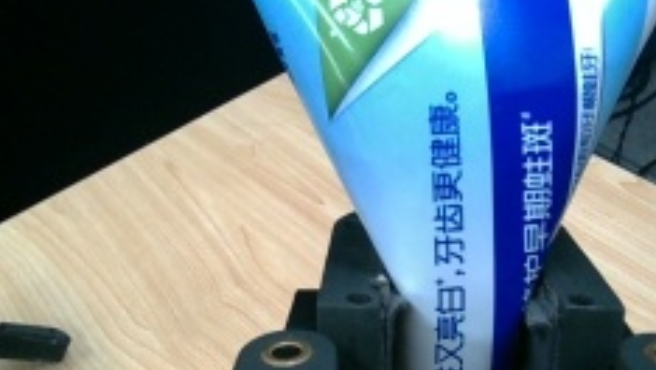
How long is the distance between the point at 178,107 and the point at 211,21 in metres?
0.130

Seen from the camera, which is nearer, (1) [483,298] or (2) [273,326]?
(1) [483,298]

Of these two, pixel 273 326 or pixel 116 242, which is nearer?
pixel 273 326

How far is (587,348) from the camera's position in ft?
0.240

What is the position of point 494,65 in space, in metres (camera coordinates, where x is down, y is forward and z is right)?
(-0.014, 0.071, 0.020)

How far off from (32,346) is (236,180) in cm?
18.8

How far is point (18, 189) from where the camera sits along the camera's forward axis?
0.815 meters

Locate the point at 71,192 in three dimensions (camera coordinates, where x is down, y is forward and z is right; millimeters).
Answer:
(7, 518, -206)

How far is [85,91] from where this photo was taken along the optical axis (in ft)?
2.645

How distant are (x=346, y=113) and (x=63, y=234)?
453 millimetres

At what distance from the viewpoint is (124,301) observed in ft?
1.375

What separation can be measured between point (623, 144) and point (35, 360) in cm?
137.6

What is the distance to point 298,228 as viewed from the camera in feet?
1.455

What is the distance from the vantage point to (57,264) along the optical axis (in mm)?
457

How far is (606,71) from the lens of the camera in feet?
0.236

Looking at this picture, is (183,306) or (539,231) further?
(183,306)

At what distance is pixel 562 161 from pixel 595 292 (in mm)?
18

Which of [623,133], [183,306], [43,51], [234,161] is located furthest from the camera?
[623,133]

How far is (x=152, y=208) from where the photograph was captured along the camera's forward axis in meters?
0.486

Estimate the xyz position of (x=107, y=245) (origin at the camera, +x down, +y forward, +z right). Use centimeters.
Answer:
(4.5, 46.3, -16.0)

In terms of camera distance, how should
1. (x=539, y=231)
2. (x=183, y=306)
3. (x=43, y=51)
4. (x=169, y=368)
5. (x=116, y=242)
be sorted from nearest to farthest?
(x=539, y=231)
(x=169, y=368)
(x=183, y=306)
(x=116, y=242)
(x=43, y=51)

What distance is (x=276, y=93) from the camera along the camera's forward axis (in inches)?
23.06
